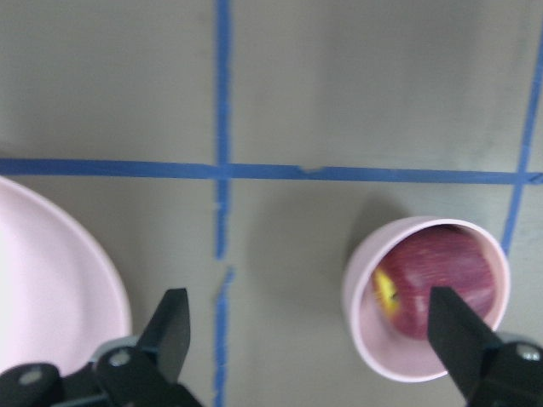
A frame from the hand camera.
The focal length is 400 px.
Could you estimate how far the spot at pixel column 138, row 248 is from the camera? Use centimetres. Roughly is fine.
26 cm
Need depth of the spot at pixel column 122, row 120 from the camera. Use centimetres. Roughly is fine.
24 cm
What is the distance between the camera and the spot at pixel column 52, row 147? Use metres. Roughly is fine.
0.23 m
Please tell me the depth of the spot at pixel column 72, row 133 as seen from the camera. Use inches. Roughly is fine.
9 in
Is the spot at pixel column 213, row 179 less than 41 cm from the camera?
Yes
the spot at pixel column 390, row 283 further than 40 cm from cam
No
